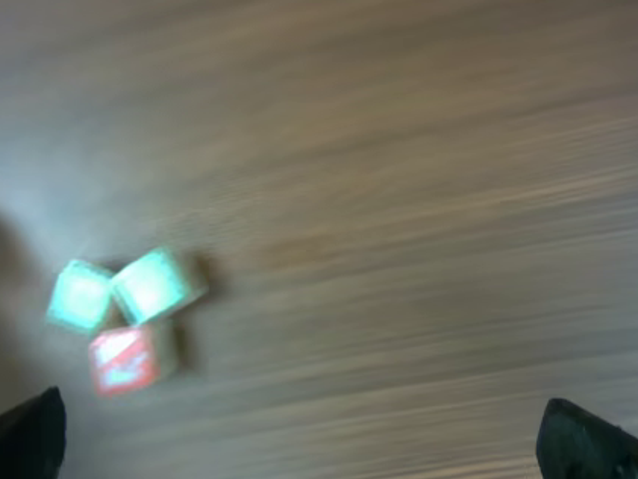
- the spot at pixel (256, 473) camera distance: 27 cm
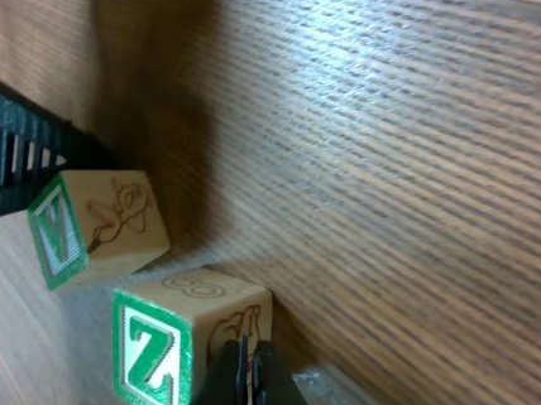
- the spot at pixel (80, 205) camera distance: 12 cm
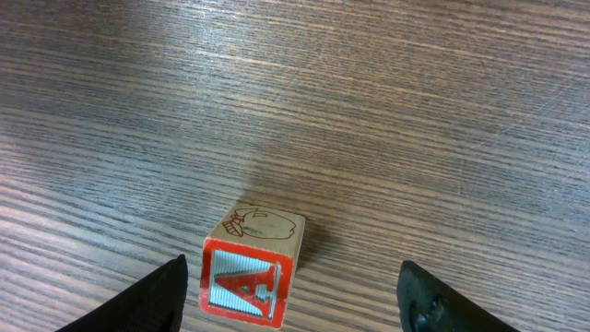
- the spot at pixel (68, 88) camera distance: 12 cm
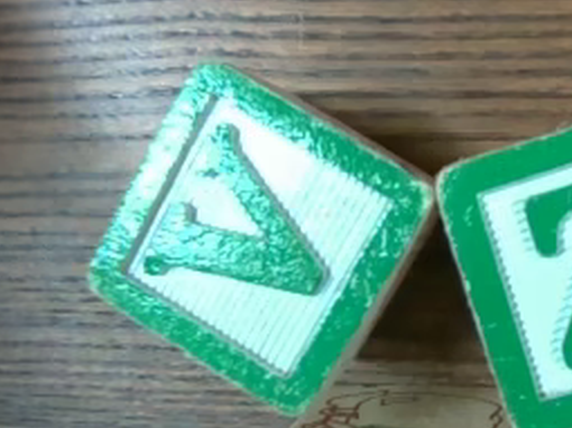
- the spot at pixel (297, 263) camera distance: 8 cm
